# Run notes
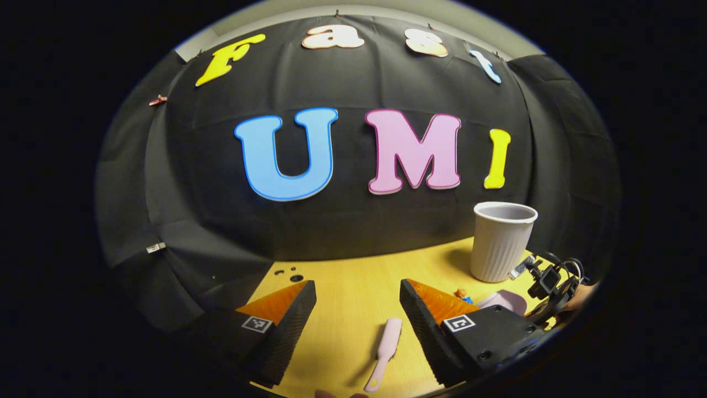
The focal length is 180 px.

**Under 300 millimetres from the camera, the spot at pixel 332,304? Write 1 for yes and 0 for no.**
0

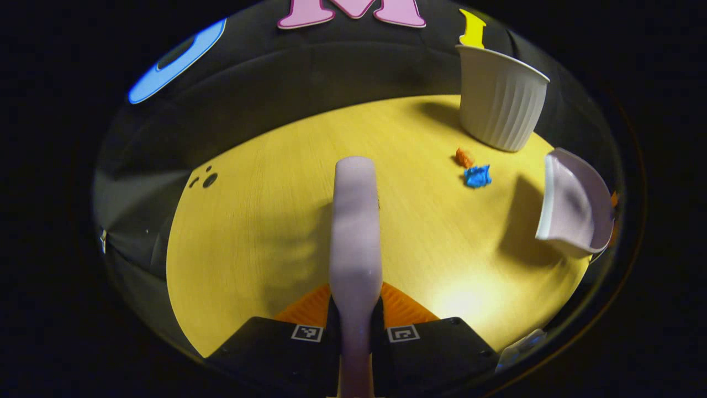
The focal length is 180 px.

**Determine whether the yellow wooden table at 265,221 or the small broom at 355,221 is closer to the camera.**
the small broom

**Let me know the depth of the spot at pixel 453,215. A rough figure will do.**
roughly 198 millimetres

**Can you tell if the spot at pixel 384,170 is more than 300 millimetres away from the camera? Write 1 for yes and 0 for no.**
0

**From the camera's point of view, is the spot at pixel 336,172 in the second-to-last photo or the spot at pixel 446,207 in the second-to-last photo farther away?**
the spot at pixel 446,207 in the second-to-last photo

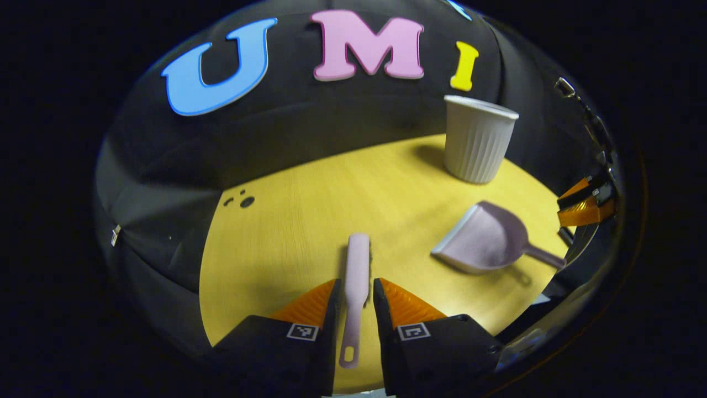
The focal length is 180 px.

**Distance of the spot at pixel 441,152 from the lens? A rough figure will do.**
roughly 555 millimetres

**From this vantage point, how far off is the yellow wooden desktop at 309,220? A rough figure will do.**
roughly 387 millimetres

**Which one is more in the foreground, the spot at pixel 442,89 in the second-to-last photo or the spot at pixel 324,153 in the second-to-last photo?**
the spot at pixel 324,153 in the second-to-last photo

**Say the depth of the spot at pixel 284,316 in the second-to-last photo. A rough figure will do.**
roughly 82 millimetres

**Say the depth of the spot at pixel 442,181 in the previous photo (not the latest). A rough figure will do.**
roughly 233 millimetres

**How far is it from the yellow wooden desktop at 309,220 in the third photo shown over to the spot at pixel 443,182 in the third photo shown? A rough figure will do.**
roughly 361 millimetres

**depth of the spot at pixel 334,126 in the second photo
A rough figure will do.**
roughly 364 millimetres

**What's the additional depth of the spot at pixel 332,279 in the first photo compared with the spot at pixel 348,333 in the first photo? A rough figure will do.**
roughly 248 millimetres

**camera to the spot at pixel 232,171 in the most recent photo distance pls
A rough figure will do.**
roughly 462 millimetres

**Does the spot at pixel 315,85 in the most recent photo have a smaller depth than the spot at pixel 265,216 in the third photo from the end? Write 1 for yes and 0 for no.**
1

